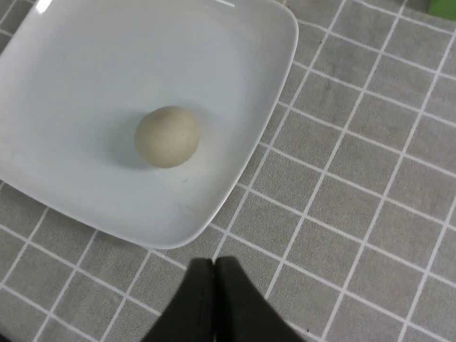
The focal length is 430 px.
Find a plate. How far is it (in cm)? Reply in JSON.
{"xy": [106, 60], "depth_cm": 39.1}
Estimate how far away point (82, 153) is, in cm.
37.0
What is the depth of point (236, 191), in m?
0.350
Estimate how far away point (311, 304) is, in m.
0.320
